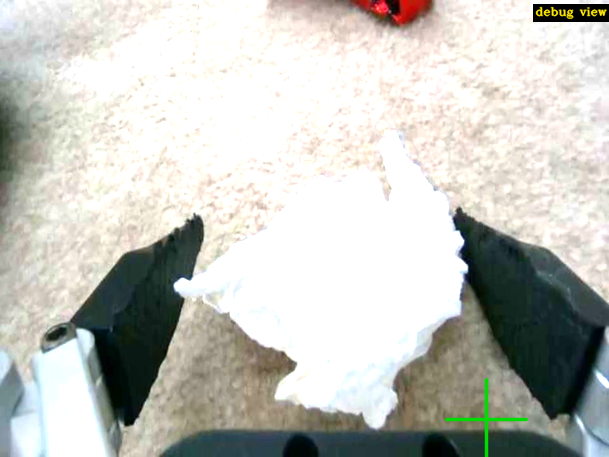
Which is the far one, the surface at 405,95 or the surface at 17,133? surface at 17,133
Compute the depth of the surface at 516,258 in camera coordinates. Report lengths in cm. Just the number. 8.8
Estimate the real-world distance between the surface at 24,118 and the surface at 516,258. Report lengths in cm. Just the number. 32.3
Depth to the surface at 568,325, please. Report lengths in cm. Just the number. 7.1
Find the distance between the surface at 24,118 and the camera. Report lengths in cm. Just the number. 23.8
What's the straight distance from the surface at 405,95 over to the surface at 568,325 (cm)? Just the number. 11.4
